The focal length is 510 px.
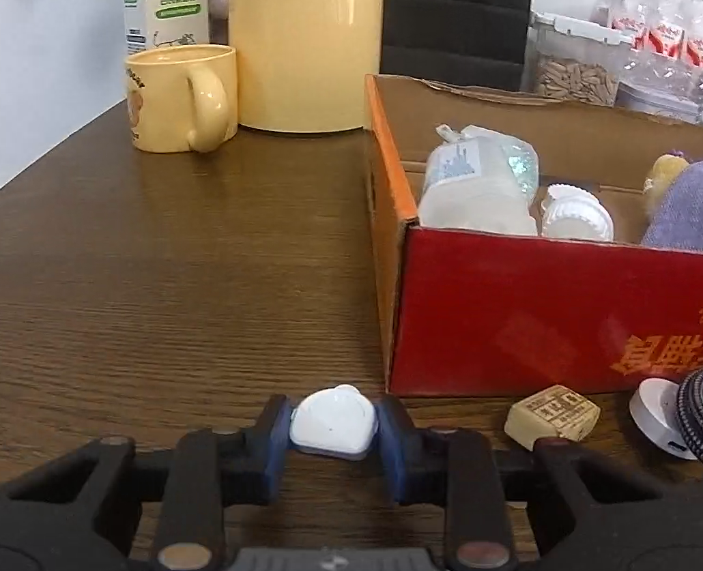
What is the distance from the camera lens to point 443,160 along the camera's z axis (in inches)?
8.34

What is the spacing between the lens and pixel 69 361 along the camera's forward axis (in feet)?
0.62

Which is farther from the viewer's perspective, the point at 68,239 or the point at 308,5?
the point at 308,5

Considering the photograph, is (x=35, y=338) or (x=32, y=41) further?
(x=32, y=41)

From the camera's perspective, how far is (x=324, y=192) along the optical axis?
33.3 centimetres

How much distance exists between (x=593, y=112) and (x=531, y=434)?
28.5 centimetres

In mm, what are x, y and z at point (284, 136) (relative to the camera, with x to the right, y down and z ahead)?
(-57, -128, 424)

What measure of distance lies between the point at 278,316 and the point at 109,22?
0.61m

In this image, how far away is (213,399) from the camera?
181 mm

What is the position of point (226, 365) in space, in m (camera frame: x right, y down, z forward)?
(-0.049, 0.032, 0.196)

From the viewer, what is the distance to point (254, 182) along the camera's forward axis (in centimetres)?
34.2

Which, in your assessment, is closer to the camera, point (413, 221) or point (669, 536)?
point (669, 536)

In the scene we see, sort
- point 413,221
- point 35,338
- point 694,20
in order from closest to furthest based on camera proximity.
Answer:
point 413,221 → point 35,338 → point 694,20

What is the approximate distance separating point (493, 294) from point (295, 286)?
11.3 cm

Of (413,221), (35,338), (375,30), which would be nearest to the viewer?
(413,221)

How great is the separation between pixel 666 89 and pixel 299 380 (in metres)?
0.65

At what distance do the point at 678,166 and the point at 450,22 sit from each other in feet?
1.03

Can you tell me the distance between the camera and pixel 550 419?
0.16 metres

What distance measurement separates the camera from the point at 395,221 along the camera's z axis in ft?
0.51

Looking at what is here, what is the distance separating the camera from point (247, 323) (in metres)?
0.22

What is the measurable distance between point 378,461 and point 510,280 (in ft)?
0.24

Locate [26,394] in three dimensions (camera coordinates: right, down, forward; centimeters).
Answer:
(-13.0, 4.4, 17.1)

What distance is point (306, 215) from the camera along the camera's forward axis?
304 millimetres
